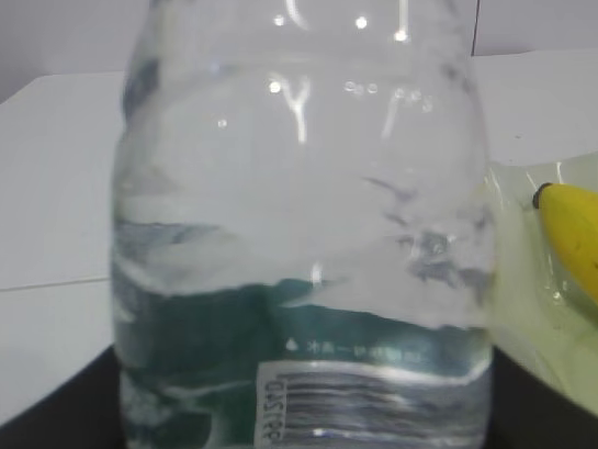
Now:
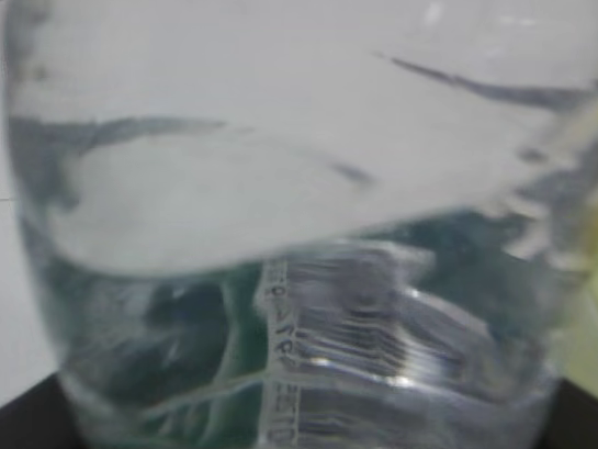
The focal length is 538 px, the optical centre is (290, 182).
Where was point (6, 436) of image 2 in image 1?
on the gripper
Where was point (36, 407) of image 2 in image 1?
on the gripper
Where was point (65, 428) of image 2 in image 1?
on the gripper
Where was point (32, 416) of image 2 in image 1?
on the gripper
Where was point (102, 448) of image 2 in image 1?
on the gripper
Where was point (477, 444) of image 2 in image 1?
on the gripper
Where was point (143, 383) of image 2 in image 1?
on the gripper
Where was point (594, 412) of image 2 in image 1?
on the gripper
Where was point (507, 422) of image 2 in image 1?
on the gripper
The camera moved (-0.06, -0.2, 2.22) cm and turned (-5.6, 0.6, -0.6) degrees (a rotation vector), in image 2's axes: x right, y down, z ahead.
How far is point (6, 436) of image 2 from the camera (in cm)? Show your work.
Match in image 1: it moves with the camera, so can't triangulate
Depth ~ 6.6 cm
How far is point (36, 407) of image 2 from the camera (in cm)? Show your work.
Match in image 1: it moves with the camera, so can't triangulate
Depth ~ 7.3 cm
